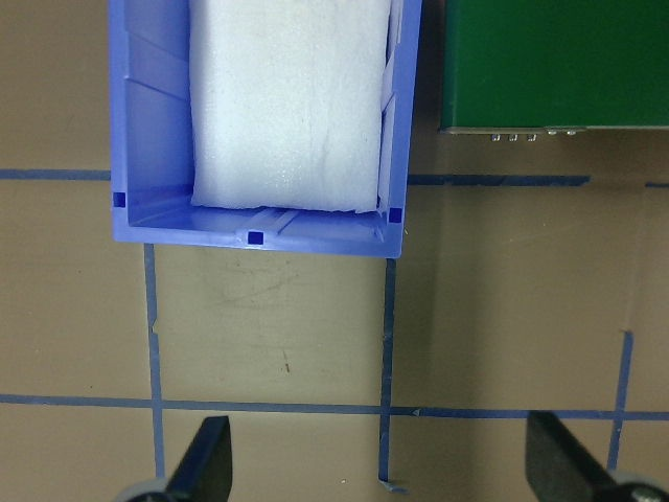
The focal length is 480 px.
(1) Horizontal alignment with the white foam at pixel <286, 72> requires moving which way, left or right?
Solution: left
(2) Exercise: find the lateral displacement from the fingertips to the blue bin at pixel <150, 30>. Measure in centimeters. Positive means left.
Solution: +15.0
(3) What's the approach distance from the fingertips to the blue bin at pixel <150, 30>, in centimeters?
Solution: 21.2
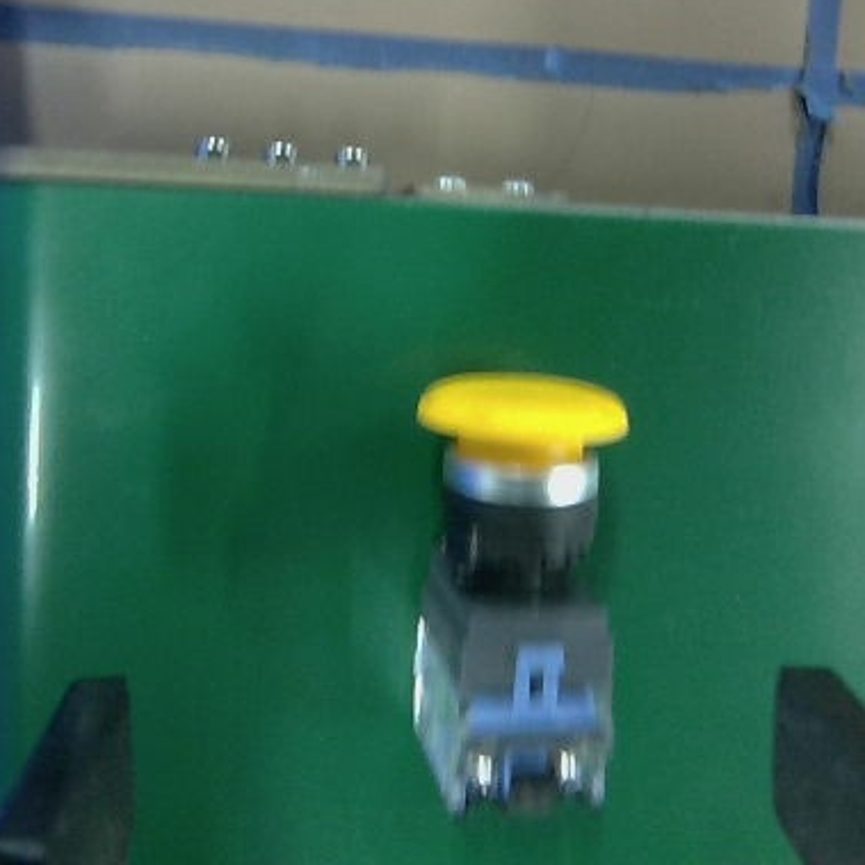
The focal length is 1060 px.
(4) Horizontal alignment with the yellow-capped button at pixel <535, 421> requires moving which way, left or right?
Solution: right
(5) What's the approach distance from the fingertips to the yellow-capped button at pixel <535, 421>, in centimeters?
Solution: 5.1
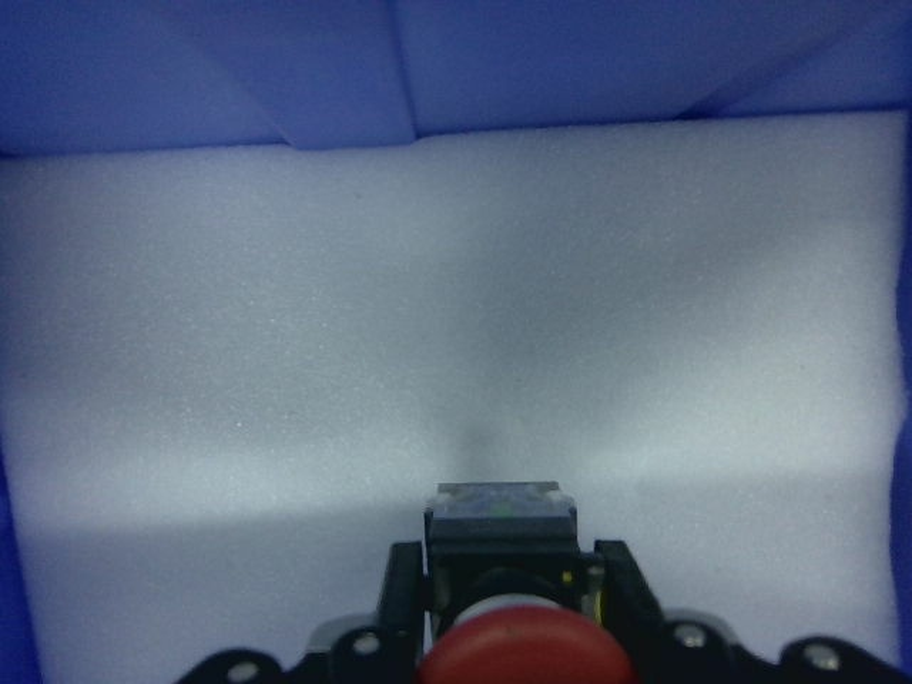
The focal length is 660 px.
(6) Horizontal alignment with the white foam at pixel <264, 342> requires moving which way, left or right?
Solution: left
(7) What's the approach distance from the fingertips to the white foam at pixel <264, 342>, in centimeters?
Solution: 3.4
